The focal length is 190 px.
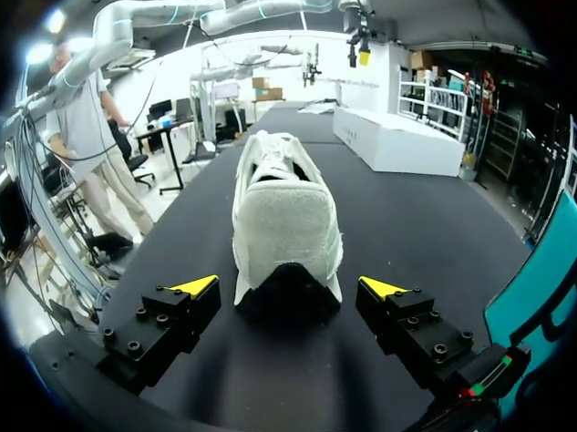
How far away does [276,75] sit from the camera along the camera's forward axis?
3172mm

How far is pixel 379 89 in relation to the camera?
3.268 m

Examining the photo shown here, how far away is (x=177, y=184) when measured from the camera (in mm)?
2096

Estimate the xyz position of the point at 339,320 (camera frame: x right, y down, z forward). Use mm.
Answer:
(43, 88, 142)

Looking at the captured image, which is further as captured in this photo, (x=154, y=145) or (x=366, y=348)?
(x=154, y=145)

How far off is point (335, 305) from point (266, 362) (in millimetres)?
75

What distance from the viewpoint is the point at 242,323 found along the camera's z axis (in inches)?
5.63

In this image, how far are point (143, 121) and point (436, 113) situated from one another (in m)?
6.445

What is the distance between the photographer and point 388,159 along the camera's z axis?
1.182ft

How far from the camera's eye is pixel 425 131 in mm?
358

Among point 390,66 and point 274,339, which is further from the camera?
point 390,66

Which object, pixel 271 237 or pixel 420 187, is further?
pixel 420 187

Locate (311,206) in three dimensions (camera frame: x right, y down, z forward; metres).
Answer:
(0.011, -0.005, 0.093)

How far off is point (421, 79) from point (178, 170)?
16.020ft

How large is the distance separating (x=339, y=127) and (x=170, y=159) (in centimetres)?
280.8

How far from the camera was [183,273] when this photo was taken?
18.4 centimetres

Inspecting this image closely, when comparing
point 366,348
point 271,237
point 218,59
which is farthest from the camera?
point 218,59

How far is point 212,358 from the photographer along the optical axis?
114mm

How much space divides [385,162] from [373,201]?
14.2cm

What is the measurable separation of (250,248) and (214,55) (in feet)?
7.024

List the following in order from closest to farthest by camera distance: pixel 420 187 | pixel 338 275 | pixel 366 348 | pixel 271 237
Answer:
pixel 271 237 → pixel 366 348 → pixel 338 275 → pixel 420 187

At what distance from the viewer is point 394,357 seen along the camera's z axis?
105 mm

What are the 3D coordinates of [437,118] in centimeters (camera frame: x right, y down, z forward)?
(310.3, -202.8, 274.1)
